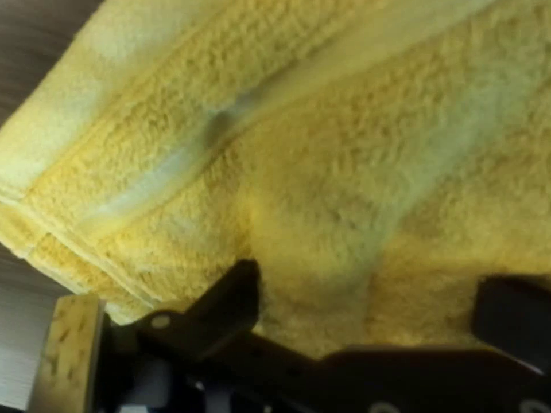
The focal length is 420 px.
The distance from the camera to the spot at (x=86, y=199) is 5.3 in.
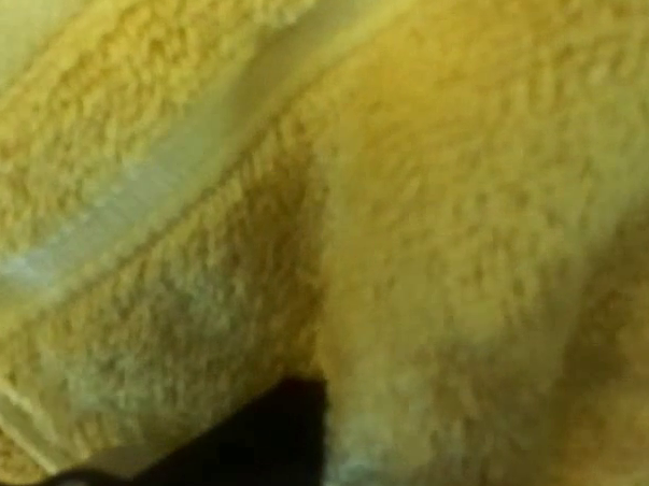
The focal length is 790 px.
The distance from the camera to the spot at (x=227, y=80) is 4.5 in.
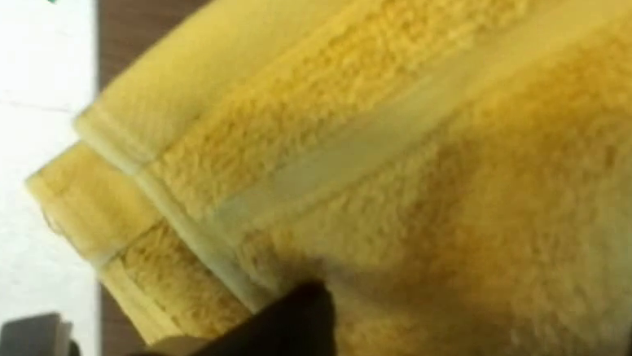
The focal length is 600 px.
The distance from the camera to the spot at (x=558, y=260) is 4.9 in.
